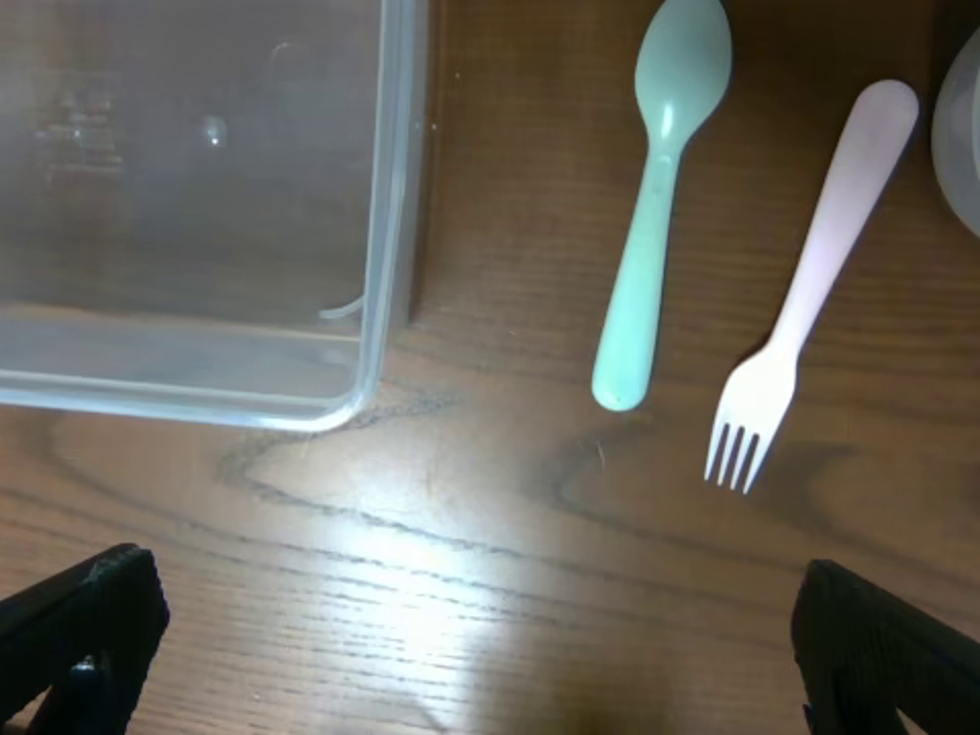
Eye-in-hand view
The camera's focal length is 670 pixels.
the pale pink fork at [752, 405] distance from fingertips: 20cm
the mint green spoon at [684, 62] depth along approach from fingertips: 19cm
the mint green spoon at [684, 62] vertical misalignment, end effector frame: up: 7cm
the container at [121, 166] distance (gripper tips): 26cm
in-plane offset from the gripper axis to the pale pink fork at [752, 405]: right: 11cm / down: 5cm
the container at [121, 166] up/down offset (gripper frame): up: 3cm
